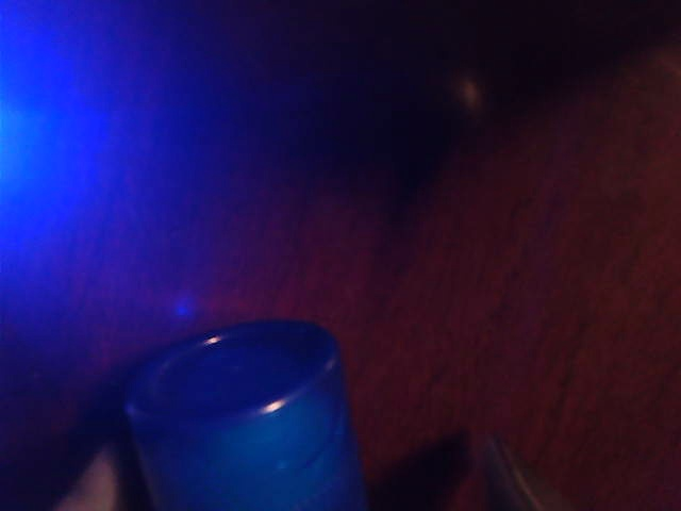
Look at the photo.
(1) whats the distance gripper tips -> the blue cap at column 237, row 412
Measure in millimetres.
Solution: Estimated at 24 mm.
